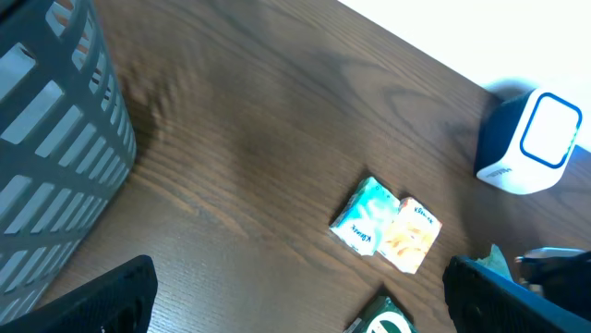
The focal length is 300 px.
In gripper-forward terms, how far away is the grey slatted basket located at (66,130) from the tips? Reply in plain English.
Still 7.8 centimeters.
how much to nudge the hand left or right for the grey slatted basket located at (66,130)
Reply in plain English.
My estimate is 12.1 centimeters to the left.
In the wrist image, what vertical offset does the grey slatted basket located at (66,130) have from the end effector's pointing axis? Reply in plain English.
Estimate: 2.1 centimeters up.
